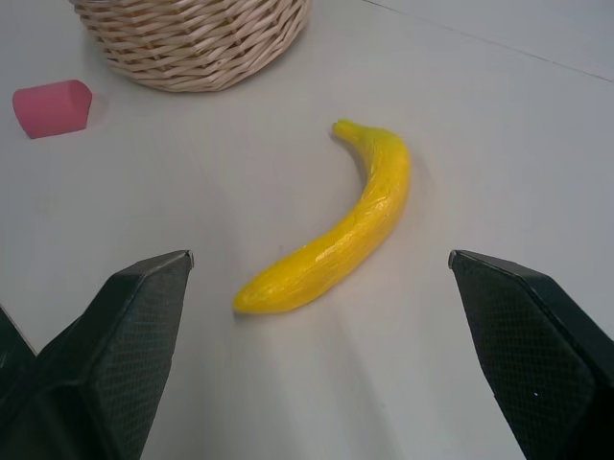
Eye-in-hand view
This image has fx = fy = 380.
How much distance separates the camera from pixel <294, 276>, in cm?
18.7 cm

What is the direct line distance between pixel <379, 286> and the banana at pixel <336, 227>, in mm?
41 mm

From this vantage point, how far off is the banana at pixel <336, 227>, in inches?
7.8 in

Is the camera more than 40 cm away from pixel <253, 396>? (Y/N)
N

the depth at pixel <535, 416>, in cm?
6.7 cm

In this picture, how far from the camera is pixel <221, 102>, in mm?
301 mm

